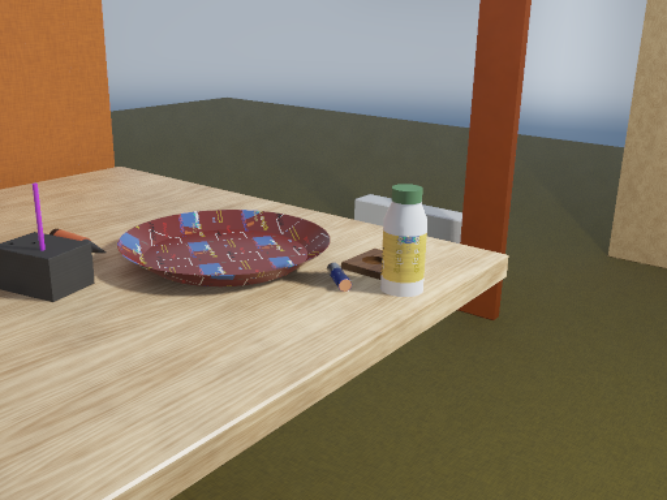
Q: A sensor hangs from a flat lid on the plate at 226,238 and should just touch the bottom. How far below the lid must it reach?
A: 1.9cm
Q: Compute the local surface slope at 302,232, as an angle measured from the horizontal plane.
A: 37 degrees
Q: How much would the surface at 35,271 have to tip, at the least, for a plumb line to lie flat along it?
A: 0 degrees
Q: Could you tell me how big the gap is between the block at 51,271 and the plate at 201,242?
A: 3.0cm
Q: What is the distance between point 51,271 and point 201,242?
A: 20.2cm
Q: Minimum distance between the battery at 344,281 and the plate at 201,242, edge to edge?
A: 1.4cm
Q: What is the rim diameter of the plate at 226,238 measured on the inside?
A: 23.1cm
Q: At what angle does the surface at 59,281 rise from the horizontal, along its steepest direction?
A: 90 degrees
